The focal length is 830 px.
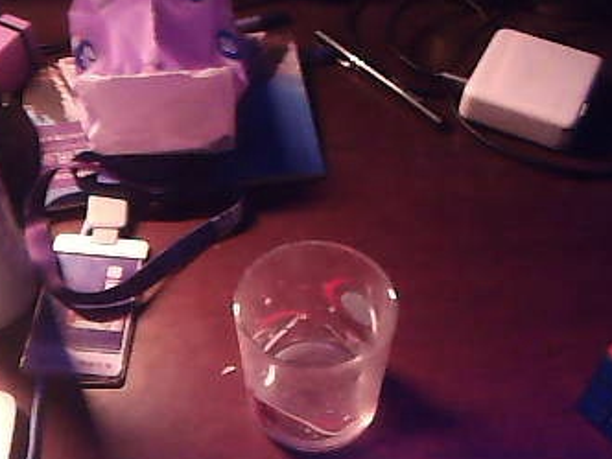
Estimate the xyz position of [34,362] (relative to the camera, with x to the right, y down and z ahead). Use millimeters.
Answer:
(-160, 78, 482)

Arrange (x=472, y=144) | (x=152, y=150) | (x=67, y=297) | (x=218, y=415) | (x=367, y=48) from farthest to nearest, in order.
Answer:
(x=367, y=48) > (x=472, y=144) > (x=152, y=150) > (x=67, y=297) > (x=218, y=415)

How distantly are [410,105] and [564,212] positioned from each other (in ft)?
0.459

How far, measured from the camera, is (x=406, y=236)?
0.553 m

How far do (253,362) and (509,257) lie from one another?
0.209 metres

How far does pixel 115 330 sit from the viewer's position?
49.9cm

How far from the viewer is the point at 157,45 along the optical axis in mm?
531

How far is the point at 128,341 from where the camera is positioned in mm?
496

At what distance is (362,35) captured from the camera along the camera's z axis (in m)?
0.685

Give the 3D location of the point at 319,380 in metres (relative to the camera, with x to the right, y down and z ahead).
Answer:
(0.007, 0.073, 0.401)

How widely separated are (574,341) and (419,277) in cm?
9.8

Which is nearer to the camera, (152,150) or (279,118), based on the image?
(152,150)

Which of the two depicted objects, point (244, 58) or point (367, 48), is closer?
point (244, 58)

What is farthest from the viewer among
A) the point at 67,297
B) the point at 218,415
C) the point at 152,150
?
the point at 152,150

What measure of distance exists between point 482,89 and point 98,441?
1.150 ft

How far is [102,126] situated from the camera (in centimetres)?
54.2

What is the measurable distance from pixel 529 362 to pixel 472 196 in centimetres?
13.2

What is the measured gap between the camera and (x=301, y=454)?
45.2 centimetres

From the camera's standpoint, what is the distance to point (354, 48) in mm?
674

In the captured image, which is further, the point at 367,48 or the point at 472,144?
the point at 367,48

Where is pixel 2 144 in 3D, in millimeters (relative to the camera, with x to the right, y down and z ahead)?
(-206, -58, 562)

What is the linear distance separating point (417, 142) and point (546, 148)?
88 millimetres

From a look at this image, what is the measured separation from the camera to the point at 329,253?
0.433 meters
